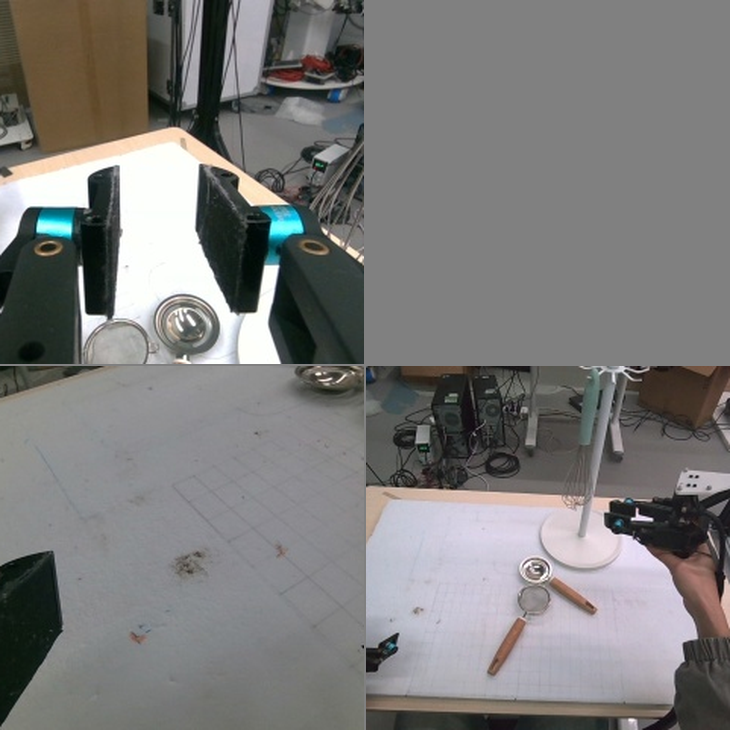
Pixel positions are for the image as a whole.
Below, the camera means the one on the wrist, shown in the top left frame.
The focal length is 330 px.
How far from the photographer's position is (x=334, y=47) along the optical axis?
3238 mm

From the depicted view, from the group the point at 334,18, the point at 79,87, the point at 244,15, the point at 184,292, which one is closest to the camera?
the point at 184,292

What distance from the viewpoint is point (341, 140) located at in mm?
2275

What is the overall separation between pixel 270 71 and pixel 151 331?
2859 millimetres

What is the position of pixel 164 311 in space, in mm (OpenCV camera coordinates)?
(-21, 149, 380)

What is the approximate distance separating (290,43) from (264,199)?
2.793 m

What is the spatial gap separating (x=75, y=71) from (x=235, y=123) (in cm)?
120.7

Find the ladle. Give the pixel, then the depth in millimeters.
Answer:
[188,322], 373 millimeters

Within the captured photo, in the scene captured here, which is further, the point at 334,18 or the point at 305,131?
the point at 334,18

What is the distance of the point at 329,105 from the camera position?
2766 mm

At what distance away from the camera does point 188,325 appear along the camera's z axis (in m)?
0.370

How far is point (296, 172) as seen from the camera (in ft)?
6.339

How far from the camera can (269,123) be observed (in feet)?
8.159

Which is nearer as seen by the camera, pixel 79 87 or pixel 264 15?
pixel 79 87

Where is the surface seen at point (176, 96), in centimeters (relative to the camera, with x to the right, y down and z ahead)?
(-2.8, -37.7, 146.5)

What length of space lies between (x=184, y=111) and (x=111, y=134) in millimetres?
565

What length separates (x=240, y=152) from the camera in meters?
2.122

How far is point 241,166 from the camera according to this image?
1988 mm
